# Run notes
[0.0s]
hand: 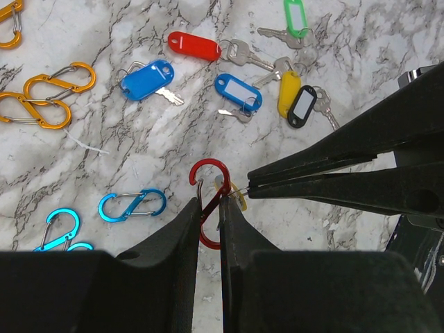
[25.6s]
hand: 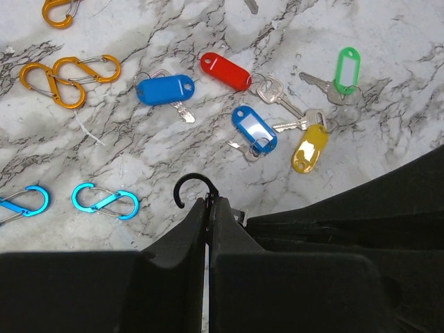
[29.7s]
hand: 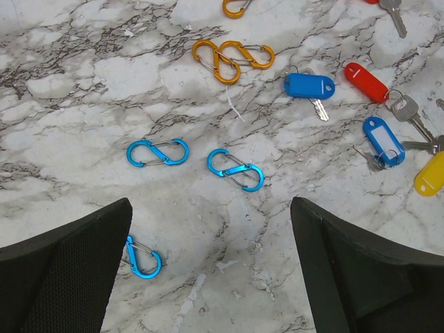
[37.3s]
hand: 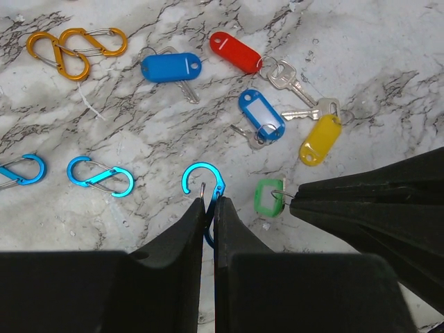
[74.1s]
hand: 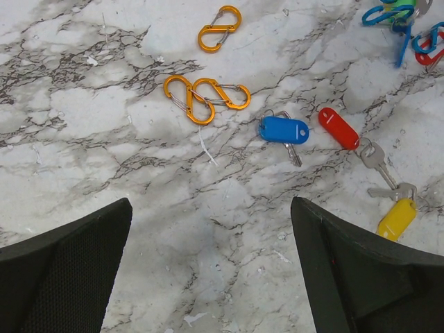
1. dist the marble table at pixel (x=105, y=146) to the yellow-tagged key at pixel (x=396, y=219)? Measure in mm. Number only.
268
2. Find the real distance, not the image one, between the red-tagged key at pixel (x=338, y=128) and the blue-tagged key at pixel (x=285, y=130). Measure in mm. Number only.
53
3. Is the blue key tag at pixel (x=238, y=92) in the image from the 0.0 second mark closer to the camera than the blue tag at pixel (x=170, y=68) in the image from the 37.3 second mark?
no
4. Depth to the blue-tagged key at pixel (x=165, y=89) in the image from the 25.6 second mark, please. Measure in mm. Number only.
227
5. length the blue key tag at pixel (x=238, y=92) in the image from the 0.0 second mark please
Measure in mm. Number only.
48
